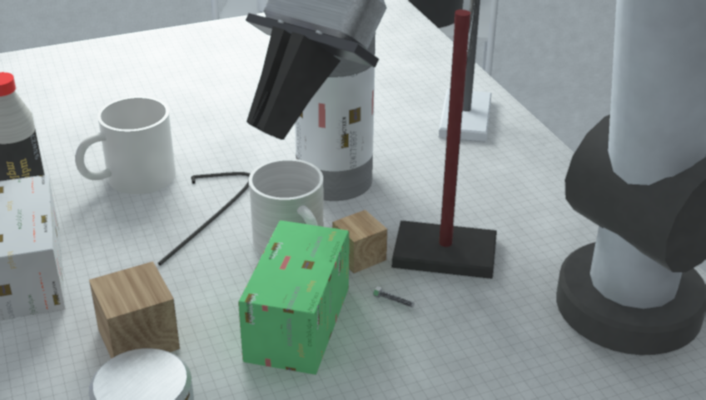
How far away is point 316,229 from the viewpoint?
3.102ft

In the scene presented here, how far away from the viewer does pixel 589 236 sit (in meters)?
1.062

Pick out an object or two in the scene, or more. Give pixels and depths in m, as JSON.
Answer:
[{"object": "mug", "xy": [133, 149], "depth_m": 1.088}]

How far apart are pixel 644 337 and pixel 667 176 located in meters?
0.158

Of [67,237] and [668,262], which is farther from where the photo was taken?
[67,237]

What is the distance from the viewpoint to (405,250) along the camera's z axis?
1014 millimetres

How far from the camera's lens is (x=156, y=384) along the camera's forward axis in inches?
32.60

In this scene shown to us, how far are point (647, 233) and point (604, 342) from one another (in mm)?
127

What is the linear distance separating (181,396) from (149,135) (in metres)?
0.362

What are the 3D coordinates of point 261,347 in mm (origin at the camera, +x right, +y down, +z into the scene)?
(-82, 131, 883)

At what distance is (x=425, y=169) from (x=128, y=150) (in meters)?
0.341

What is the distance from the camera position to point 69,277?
998 millimetres

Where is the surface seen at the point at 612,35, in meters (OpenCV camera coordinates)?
(0.758, -0.481, 2.905)

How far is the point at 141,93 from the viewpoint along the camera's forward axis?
131.5cm

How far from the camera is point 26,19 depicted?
296.7 cm

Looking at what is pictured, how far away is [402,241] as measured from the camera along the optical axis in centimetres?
102.7

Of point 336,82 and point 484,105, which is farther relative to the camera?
point 484,105
